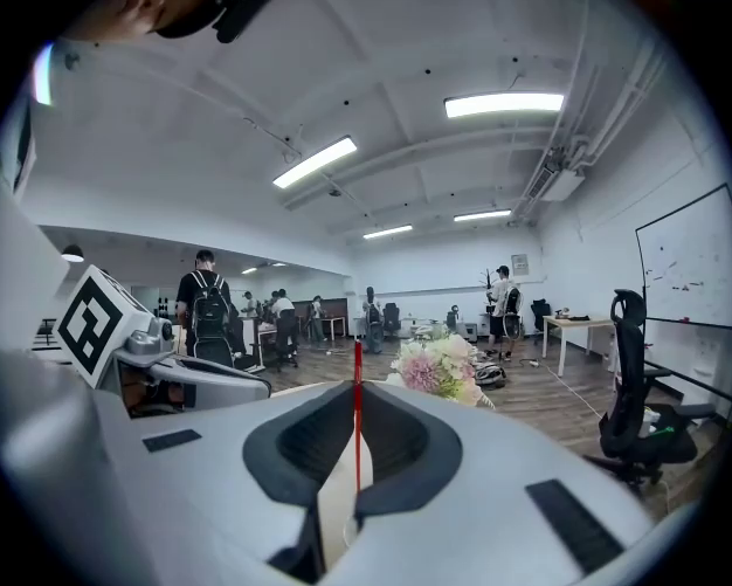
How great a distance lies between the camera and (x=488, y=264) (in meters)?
3.977

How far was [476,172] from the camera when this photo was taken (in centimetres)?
255.1

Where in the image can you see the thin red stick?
[357, 392]

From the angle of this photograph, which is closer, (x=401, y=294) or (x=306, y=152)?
(x=306, y=152)

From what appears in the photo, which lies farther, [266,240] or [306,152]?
[266,240]

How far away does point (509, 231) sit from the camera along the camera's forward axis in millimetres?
3736

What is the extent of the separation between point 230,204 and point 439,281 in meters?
4.819

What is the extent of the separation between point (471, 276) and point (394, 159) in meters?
3.327

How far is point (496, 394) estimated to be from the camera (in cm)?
162.4

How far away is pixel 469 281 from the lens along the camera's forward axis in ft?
13.671

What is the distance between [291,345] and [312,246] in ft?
7.316

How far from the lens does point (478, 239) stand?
4.077 metres

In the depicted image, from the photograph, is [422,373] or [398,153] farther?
[398,153]

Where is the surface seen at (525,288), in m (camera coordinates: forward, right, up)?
(3.574, 4.019, 0.123)

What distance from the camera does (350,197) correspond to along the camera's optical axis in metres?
3.027

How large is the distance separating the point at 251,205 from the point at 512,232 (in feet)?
19.425

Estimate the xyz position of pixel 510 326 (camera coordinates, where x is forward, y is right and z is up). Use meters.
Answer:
(2.400, 2.361, -0.550)

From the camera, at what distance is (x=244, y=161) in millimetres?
2056
